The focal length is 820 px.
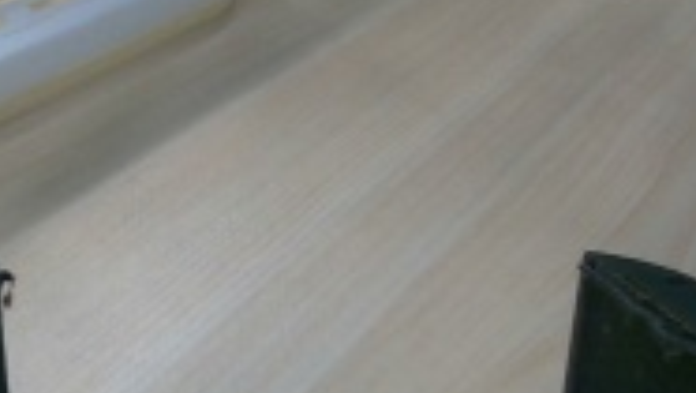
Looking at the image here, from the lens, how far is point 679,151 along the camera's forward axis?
33.8 centimetres

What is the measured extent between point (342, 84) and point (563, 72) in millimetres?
105

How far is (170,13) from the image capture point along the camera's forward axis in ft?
0.887

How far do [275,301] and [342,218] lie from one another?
4.1 cm

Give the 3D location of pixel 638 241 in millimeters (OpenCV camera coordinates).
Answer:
(95, 16, 289)

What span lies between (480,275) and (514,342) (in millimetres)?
24

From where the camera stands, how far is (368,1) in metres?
0.342

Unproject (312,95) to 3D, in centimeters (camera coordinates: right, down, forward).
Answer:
(-1.3, -3.5, 28.7)

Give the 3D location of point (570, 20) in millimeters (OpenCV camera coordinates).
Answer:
(96, -77, 383)

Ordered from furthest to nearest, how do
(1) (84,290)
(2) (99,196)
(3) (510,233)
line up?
(3) (510,233)
(2) (99,196)
(1) (84,290)

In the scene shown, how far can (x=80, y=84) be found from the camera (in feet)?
0.823

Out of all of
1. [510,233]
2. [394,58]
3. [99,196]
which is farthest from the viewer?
[394,58]

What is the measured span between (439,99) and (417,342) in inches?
4.44

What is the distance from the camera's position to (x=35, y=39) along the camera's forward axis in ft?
0.731

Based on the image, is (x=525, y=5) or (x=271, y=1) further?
(x=525, y=5)

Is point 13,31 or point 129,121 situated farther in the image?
point 129,121

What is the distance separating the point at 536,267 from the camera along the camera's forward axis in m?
0.263

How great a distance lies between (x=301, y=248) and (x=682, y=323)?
15.8 cm

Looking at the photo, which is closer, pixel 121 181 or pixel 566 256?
pixel 121 181

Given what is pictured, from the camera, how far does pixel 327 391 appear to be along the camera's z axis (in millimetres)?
206

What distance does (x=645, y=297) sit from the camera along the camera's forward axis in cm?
8.9

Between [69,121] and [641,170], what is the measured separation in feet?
0.683

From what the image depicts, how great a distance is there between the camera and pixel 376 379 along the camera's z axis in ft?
0.700
